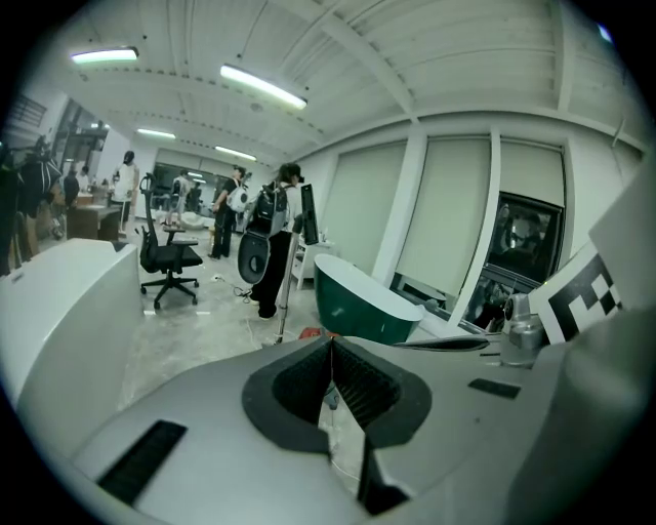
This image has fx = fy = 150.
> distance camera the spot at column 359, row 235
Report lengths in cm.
236.9 centimeters
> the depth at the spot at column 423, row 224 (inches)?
64.4 inches
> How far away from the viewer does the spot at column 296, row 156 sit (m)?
3.732 meters
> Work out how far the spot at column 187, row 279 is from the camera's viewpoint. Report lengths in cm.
136.4 centimeters
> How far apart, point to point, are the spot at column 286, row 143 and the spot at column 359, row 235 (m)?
3.233 meters
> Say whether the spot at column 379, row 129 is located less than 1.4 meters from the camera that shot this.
No
